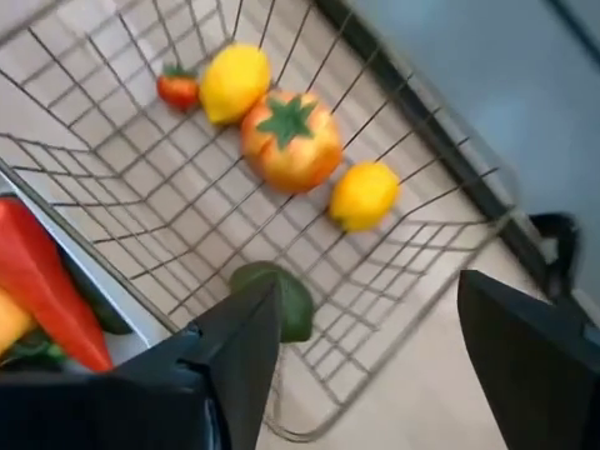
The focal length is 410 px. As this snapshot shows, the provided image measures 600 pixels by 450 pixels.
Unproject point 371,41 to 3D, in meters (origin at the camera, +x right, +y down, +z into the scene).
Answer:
(0.067, -0.170, 0.372)

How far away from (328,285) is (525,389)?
11.18 inches

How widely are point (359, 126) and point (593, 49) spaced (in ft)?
4.78

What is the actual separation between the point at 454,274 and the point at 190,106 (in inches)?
10.69

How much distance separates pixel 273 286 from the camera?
3.86 inches

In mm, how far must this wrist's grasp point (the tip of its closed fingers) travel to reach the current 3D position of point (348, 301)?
255

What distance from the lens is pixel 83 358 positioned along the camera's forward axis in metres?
0.28

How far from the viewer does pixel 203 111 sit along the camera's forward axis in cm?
35.8

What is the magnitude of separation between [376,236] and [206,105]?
0.596ft

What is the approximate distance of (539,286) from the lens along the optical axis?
1.250ft

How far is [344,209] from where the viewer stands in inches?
12.53

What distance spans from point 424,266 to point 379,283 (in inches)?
1.82

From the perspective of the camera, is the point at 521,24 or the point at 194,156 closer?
the point at 194,156

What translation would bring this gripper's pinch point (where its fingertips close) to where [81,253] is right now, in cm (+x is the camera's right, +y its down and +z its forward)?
(-16.6, 0.0, 17.7)

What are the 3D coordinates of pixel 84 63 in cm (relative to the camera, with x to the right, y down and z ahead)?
(-17.9, -13.5, 34.8)

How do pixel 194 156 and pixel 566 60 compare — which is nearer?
pixel 194 156

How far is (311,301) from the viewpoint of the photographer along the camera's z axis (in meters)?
0.33

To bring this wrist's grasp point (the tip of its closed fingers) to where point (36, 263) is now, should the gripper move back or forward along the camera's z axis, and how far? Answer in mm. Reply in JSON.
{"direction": "forward", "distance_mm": 158}

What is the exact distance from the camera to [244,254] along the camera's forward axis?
349 millimetres

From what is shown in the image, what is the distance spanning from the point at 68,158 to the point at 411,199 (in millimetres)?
295

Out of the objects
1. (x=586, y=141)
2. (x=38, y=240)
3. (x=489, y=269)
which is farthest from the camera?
(x=586, y=141)

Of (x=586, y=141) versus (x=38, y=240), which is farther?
(x=586, y=141)

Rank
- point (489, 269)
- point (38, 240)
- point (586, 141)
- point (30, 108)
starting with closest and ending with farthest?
point (38, 240) → point (30, 108) → point (489, 269) → point (586, 141)

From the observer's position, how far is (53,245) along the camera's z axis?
0.28m

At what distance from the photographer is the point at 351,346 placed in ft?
1.16

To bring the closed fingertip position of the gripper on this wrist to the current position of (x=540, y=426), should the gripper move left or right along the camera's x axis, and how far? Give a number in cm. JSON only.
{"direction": "right", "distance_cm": 2.5}

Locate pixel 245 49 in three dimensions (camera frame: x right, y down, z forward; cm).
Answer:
(-4.2, -13.8, 32.2)
